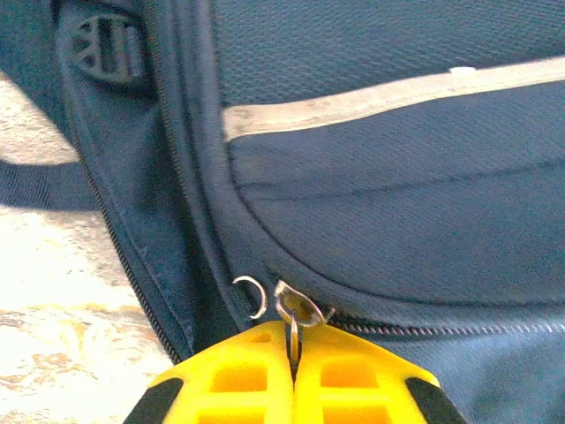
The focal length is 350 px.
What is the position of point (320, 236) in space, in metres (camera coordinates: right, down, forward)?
(0.008, 0.006, 0.084)

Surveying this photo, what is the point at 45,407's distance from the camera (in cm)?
15.9

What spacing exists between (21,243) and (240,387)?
15.6 centimetres

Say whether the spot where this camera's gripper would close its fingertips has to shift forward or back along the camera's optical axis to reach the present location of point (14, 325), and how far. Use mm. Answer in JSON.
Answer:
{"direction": "forward", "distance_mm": 69}

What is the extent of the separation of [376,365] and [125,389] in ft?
0.492

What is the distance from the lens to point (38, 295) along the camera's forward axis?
16.6cm

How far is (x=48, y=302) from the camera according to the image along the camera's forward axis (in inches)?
6.57

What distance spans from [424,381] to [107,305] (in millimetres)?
160

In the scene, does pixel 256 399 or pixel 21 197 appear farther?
pixel 21 197

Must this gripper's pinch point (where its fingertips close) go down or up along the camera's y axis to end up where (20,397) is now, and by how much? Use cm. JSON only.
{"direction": "down", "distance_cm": 5.0}

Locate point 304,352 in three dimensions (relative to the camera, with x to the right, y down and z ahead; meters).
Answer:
(0.004, 0.029, 0.072)

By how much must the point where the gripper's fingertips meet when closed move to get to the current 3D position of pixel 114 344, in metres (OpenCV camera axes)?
(-0.087, 0.030, 0.077)

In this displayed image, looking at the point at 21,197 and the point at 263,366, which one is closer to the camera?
the point at 263,366

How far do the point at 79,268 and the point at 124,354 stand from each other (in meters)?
0.048

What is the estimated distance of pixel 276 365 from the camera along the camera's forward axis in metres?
0.068

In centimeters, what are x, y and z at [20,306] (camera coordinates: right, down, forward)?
(-12.8, 4.5, 16.4)

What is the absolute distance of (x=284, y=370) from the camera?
0.065 meters

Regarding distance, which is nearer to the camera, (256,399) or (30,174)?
(256,399)

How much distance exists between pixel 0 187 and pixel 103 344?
9.2 centimetres

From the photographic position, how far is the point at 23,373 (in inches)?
6.29

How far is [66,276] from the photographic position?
0.170 meters

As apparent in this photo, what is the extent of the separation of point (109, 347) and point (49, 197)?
0.081 m

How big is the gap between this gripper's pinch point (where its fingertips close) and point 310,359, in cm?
2.4

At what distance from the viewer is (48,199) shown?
0.174m

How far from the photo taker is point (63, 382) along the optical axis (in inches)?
6.40
